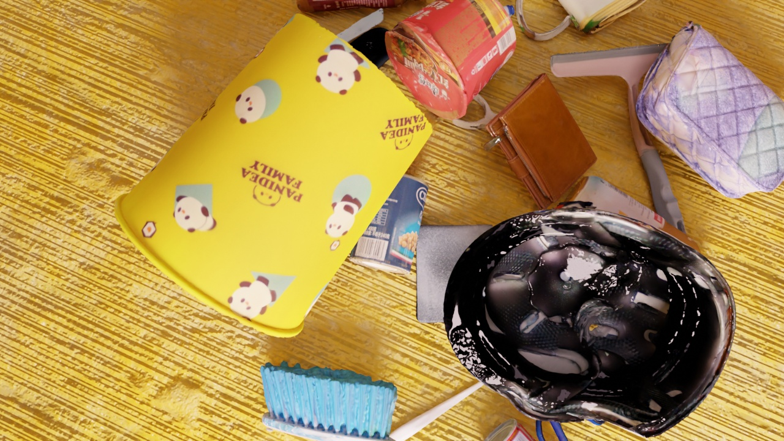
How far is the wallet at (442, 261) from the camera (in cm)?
68.9
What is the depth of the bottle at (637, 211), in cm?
66.6
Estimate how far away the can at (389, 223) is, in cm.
67.2
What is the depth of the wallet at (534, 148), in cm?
67.5
